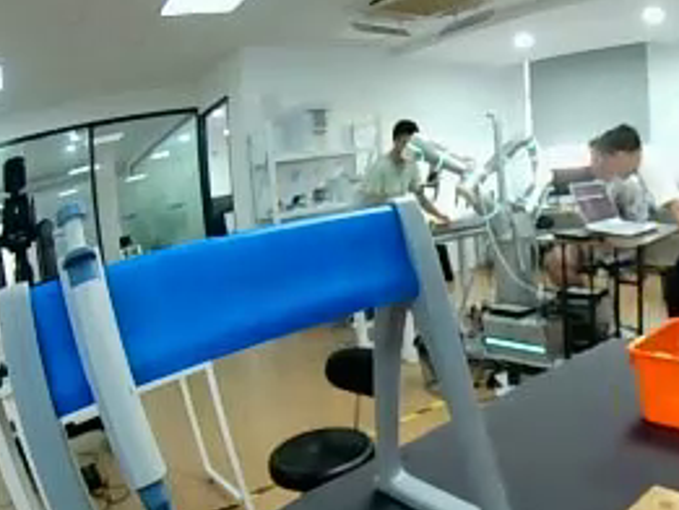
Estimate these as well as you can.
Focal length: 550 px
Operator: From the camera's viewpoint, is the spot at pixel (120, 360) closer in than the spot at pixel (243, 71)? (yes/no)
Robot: Yes.
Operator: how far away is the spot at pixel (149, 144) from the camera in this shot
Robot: About 577cm.
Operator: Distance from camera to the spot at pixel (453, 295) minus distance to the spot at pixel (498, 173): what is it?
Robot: About 171cm.
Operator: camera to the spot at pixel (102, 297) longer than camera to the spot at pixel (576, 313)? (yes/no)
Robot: No.
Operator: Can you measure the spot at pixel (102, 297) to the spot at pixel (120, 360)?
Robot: About 3cm.
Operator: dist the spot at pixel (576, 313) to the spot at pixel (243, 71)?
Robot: About 364cm.
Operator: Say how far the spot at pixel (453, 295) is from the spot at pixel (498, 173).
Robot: About 192cm.
